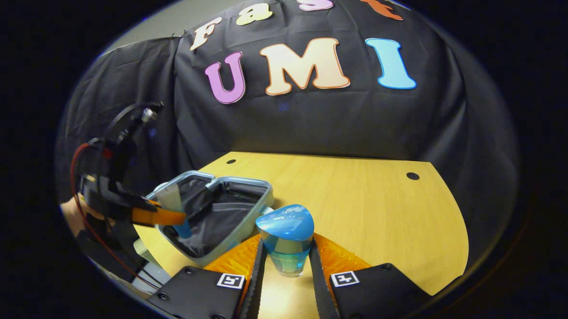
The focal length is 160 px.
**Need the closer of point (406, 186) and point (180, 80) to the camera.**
point (406, 186)

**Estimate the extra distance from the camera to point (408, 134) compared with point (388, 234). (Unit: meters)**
0.231 metres

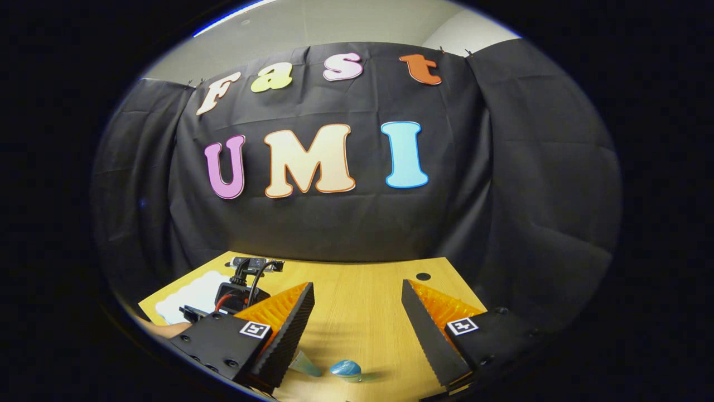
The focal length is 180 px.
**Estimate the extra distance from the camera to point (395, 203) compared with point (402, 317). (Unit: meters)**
0.270 metres

